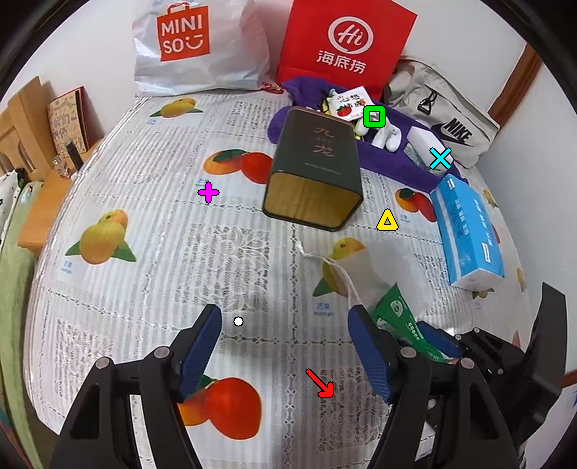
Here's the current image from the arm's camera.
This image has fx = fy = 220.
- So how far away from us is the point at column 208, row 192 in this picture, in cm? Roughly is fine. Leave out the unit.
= 21
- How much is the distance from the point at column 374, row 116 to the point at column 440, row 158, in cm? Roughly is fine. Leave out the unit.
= 13
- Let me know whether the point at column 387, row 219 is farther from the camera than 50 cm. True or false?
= false
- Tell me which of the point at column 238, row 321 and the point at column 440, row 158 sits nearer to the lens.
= point at column 238, row 321
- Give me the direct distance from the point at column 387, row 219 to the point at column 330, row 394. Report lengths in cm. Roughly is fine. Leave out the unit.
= 20
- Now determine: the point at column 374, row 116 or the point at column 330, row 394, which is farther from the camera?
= point at column 374, row 116
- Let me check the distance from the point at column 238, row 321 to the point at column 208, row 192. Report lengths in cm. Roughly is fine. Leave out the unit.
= 13
